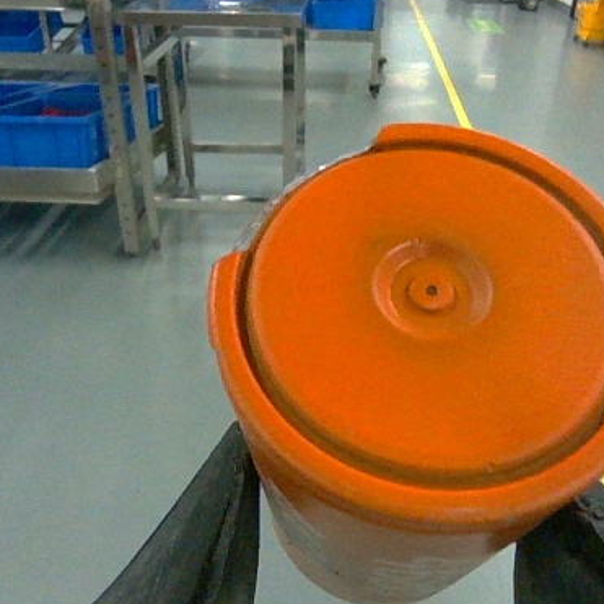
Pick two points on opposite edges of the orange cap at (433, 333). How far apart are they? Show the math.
Actual span: about 4.2 cm
Opposite edges: (327, 168), (548, 512)
Apparent span = sqrt((548 - 327)^2 + (512 - 168)^2) = 409 px
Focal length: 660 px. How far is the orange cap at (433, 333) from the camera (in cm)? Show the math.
Distance from the camera = focal length * actual span / apparent span = 660 * 4.2 / 409 = 6.8 cm
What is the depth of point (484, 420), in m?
0.06
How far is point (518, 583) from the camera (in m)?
0.08
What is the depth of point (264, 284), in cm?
6.8
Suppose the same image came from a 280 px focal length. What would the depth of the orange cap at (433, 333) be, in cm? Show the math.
Distance from the camera = focal length * actual span / apparent span = 280 * 4.2 / 409 = 2.9 cm
